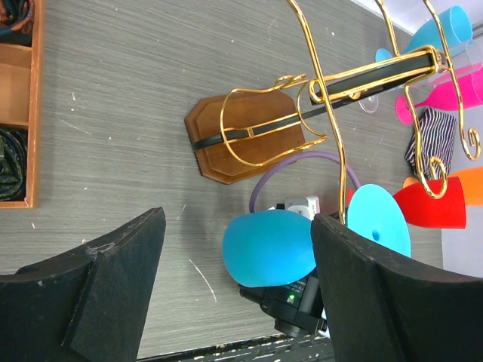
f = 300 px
Q1. In the approach direction, what's the distance between the fingertips and the wooden tray at (20, 62)? Report lengths in inches. Answer in a sentence.
A1. The wooden tray at (20, 62) lies ahead of the gripper tips, along the gripper axis, by 9.3 inches.

Q2. How big is the sideways gap from the hand to the wooden tray at (20, 62), and which way? Report lengths in inches. Answer in a sentence.
A2. Relative to the jaws, the side-to-side position of the wooden tray at (20, 62) is 10.0 inches left.

